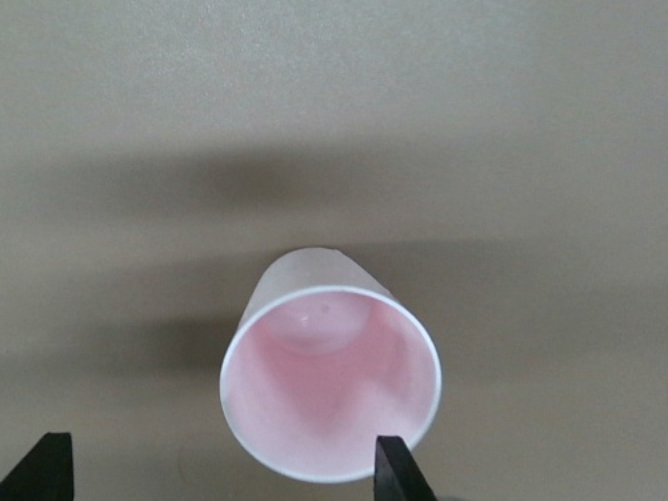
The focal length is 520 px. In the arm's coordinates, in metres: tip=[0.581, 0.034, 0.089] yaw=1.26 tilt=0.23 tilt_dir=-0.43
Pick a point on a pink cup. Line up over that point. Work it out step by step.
Pink cup: at (330, 367)
Going straight down, the gripper lands at: (231, 403)
Error right in the image ≈ 0.042 m
Error up in the image ≈ -0.021 m (measured in the arm's xy plane; from this camera angle, the point appears above the landing spot)
Image right, in the arm's axes = (cos(yaw), sin(yaw)) = (cos(1.26), sin(1.26)) = (0.306, 0.952)
Image up, in the arm's axes = (-sin(yaw), cos(yaw)) = (-0.952, 0.306)
Move = error right * image right + error up * image up = 0.042 * (0.306, 0.952) + (-0.021) * (-0.952, 0.306) = (0.033, 0.034) m
New position = tip + move = (0.581, 0.034) + (0.033, 0.034) = (0.614, 0.068) m
Length of the move = sqrt(0.033^2 + 0.034^2) = 0.047 m
Lined up before the move (within 0.02 m)? 0.047 >= 0.02, so no
